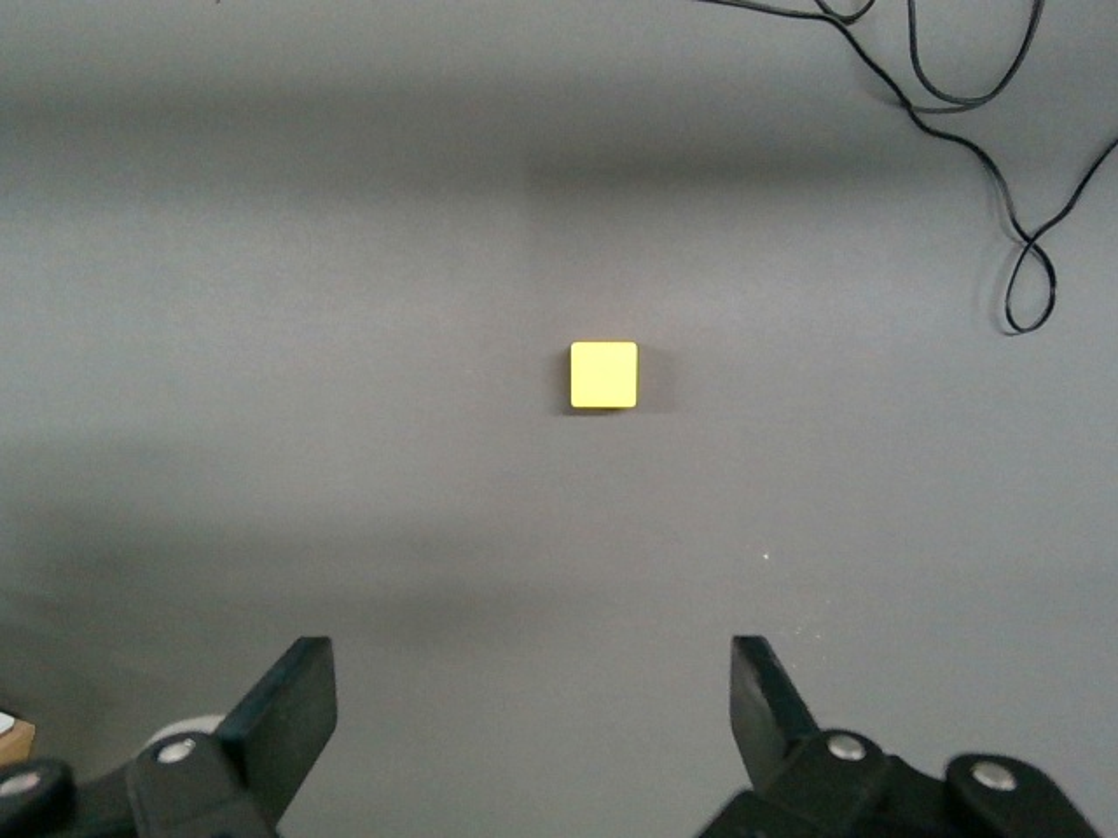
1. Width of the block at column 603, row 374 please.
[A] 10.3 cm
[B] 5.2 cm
[B] 5.2 cm
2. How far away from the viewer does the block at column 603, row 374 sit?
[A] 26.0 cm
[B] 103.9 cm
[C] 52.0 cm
[C] 52.0 cm
